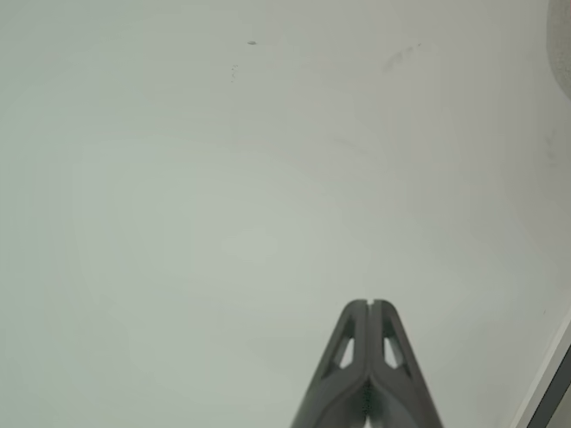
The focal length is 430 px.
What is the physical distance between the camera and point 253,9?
0.515 m

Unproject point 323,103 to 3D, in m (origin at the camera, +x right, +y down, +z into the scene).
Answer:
(0.046, -0.132, 0.537)

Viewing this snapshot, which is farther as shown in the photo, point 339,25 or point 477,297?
point 477,297

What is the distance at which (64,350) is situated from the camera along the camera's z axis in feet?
2.296

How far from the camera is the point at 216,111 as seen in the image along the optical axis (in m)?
0.556

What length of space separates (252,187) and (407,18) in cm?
27.3

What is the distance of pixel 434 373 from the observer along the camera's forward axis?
25.28 inches

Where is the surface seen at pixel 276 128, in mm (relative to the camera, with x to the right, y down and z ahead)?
(-10, -103, 553)

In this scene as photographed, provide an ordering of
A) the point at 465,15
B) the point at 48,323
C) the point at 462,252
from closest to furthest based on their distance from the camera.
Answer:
the point at 465,15
the point at 462,252
the point at 48,323

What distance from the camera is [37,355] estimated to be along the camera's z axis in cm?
70.7

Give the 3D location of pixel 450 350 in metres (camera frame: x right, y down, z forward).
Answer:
(0.260, 0.218, 0.626)

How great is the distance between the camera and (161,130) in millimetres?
571

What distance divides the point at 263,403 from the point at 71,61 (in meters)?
0.544

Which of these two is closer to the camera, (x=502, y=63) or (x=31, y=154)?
(x=502, y=63)

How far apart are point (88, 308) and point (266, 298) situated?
25.9 cm

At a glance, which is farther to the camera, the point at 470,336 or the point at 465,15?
the point at 470,336

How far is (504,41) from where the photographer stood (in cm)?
48.7

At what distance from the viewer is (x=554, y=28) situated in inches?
13.27

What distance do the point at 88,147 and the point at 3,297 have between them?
273mm

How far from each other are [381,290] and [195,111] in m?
0.336

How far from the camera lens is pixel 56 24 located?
546 mm

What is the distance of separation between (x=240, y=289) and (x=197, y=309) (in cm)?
7.5

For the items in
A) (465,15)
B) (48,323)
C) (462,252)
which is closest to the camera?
(465,15)
